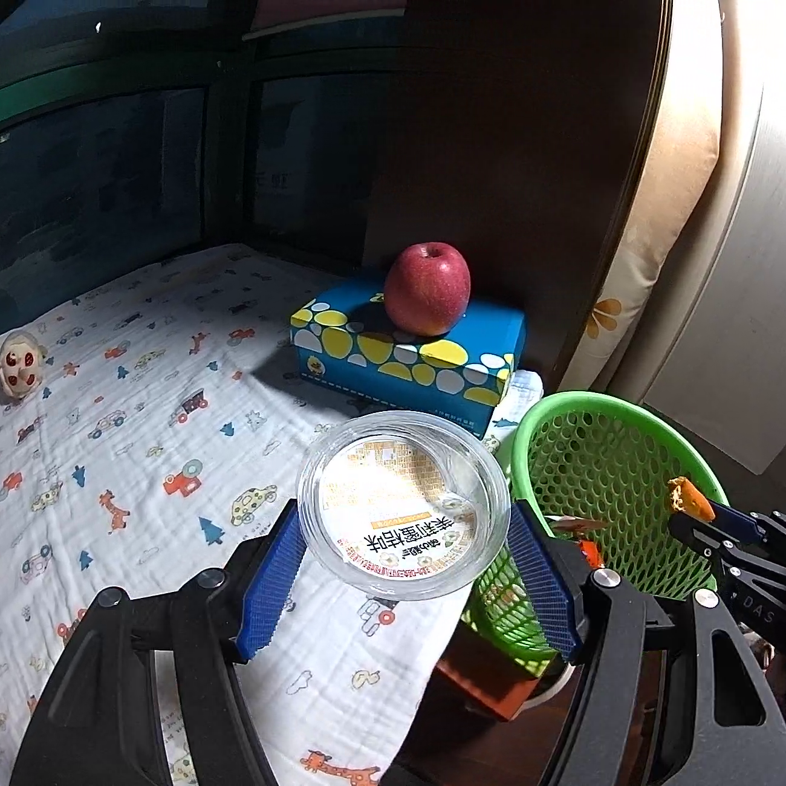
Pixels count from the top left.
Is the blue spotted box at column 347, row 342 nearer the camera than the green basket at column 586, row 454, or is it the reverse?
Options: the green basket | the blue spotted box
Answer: the blue spotted box
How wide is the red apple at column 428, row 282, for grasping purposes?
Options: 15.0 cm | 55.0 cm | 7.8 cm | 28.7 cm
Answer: 7.8 cm
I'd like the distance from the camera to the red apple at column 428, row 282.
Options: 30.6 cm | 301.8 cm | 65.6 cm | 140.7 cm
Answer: 30.6 cm
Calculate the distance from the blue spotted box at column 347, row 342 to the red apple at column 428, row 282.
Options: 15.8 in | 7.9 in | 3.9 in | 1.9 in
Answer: 3.9 in
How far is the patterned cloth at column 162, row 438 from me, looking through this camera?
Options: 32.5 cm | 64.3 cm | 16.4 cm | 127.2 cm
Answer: 32.5 cm
